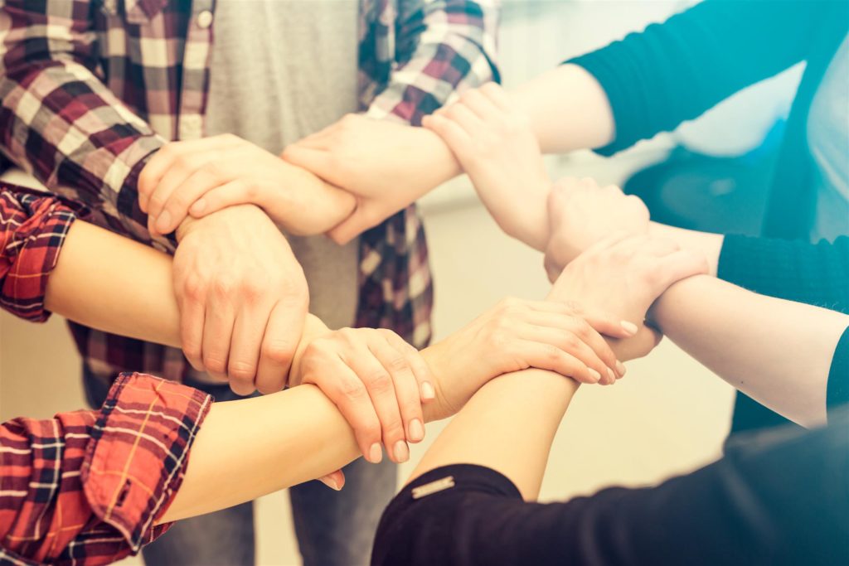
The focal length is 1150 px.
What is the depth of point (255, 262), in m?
0.998
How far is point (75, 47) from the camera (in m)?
1.064
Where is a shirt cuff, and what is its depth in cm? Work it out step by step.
Location: (140, 453)
Edges: (118, 529), (162, 380)
Span in pixels = sqrt((162 - 118)**2 + (529 - 380)**2) = 155 px
Actual span ~ 11.0 cm
Depth = focal length * actual span / span in pixels = 1150 * 11.0 / 155 = 81.6 cm
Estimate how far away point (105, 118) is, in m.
1.057
